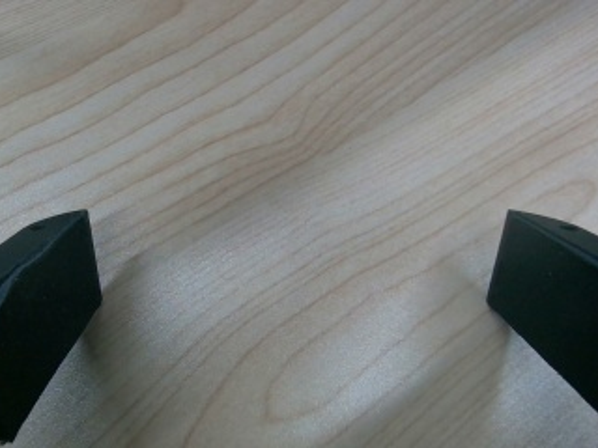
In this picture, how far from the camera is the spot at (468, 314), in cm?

11.0 cm

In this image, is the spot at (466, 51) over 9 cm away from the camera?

yes

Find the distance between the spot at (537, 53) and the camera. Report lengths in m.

0.154 m

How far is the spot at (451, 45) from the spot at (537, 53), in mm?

31 mm

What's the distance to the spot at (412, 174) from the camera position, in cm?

12.7 cm

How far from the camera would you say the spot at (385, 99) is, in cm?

13.8 cm

